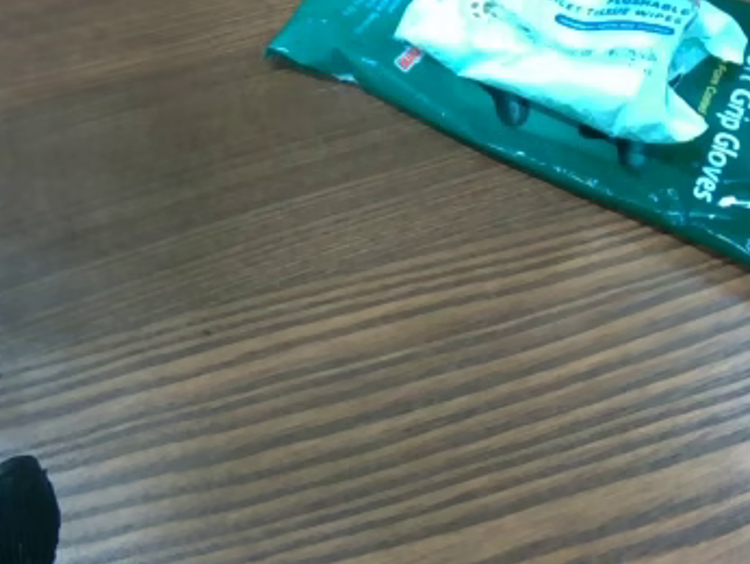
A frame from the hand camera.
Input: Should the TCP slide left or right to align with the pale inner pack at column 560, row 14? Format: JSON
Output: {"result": "right"}
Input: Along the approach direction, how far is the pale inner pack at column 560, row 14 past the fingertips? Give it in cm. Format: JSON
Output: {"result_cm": 21.7}
